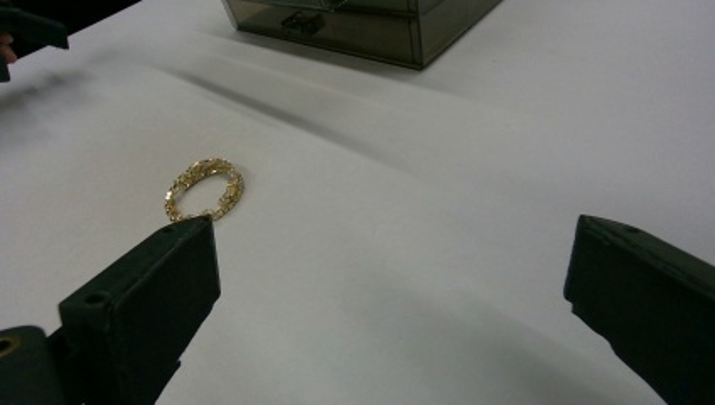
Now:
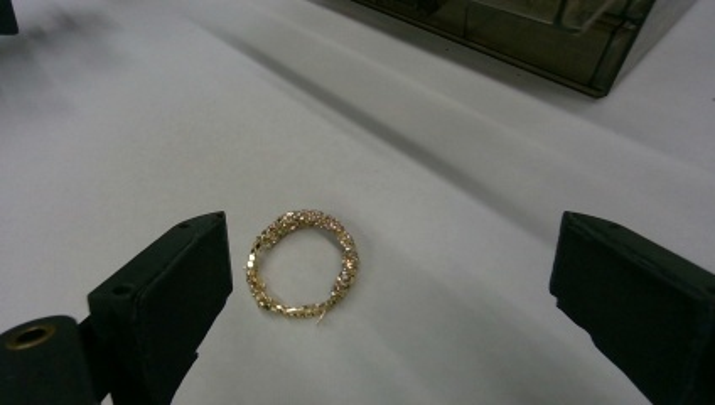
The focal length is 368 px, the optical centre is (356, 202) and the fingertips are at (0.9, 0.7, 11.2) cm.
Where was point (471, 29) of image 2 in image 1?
[341, 40]
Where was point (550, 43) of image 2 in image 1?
[385, 39]
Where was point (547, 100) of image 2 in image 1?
[389, 77]
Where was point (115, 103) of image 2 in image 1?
[86, 126]
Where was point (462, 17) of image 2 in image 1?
[333, 33]
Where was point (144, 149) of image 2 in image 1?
[104, 150]
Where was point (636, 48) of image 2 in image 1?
[428, 30]
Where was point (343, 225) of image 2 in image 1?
[235, 167]
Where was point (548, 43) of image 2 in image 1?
[385, 40]
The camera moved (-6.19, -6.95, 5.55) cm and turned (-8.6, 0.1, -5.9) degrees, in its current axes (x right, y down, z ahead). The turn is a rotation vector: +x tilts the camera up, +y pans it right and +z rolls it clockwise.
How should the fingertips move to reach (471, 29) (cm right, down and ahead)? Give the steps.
Match in image 1: (341, 40)
Lens distortion: small
Corrected for the turn = (341, 40) rotated by (8.6, -0.1, 5.9) degrees = (360, -32)
Shift in x = 360 - 471 = -111 px
Pixels from centre = 360 - 356 = 4 px
Depth = (focal length * move right - pixels from centre * move ahead) / shift = (368 * (-6.19) - 4 * 5.55) / (-111) = (-2277.92 - 22.2) / (-111) = -2300.12 / (-111) = 20.7 cm
Right of the camera = (x - centre x) * depth / focal length = (471 - 356) * 20.7 / 368 = 6.5 cm
Down from the camera = (y - centre y) * depth / focal length = (29 - 202) * 20.7 / 368 = -9.7 cm
From the fingertips = (right, down, depth) - fingertips = (6.5, -9.7, 20.7) - (0.9, 0.7, 11.2) = (5.6, -10.4, 9.5) cm
Would closing now pinch that exact spot? no
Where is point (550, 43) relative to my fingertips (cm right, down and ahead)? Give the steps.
Match in image 1: (385, 39)
Lens distortion: small
Corrected for the turn = (385, 39) rotated by (8.6, -0.1, 5.9) degrees = (408, -28)
Shift in x = 408 - 550 = -142 px
Pixels from centre = 408 - 356 = 52 px
Depth = (focal length * move right - pixels from centre * move ahead) / shift = (368 * (-6.19) - 52 * 5.55) / (-142) = (-2277.92 - 288.6) / (-142) = -2566.52 / (-142) = 18.1 cm
Right of the camera = (x - centre x) * depth / focal length = (550 - 356) * 18.1 / 368 = 9.5 cm
Down from the camera = (y - centre y) * depth / focal length = (43 - 202) * 18.1 / 368 = -7.8 cm
From the fingertips = (right, down, depth) - fingertips = (9.5, -7.8, 18.1) - (0.9, 0.7, 11.2) = (8.6, -8.5, 6.9) cm
Would closing now pinch that exact spot? no
